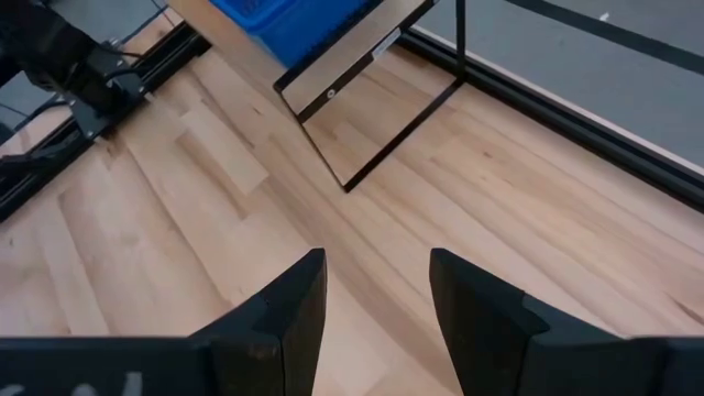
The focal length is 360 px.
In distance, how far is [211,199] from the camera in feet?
1.56

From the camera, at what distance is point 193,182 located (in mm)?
498

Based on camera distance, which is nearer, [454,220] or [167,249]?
[454,220]

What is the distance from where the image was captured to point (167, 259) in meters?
0.46

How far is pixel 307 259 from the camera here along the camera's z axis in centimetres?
9.7

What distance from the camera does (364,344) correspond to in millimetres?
348

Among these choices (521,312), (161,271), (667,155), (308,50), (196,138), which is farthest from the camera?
(196,138)

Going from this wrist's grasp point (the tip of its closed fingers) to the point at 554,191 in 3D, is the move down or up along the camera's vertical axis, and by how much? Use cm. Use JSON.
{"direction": "up", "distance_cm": 2.7}

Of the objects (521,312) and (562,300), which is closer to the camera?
(521,312)

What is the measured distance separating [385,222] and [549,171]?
178 mm

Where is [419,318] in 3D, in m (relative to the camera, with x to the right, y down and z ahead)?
(0.068, 0.114, 0.343)

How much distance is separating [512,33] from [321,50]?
149.1 centimetres

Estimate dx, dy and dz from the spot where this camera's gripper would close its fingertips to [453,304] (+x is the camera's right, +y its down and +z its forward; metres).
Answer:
(0.015, 0.007, -0.021)

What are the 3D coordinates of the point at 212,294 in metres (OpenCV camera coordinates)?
(-0.159, 0.110, 0.416)

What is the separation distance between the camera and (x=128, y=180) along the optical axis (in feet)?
1.76

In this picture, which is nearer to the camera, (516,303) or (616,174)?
(516,303)

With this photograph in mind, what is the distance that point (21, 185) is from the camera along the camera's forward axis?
575mm

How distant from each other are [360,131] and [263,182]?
5.54 inches

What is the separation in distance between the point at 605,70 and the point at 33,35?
62.53 inches

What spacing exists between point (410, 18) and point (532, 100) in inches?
6.88

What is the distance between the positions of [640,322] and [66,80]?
74.4 cm

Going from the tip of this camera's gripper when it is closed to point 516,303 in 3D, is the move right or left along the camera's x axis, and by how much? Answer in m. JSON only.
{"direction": "right", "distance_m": 0.023}

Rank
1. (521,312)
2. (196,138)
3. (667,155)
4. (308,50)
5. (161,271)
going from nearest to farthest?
(521,312)
(308,50)
(667,155)
(161,271)
(196,138)

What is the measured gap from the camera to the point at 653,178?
1.084ft

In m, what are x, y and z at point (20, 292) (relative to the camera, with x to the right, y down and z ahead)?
(-0.467, 0.130, 0.504)

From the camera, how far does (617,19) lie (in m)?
1.35

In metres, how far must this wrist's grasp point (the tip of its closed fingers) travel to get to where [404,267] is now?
0.27
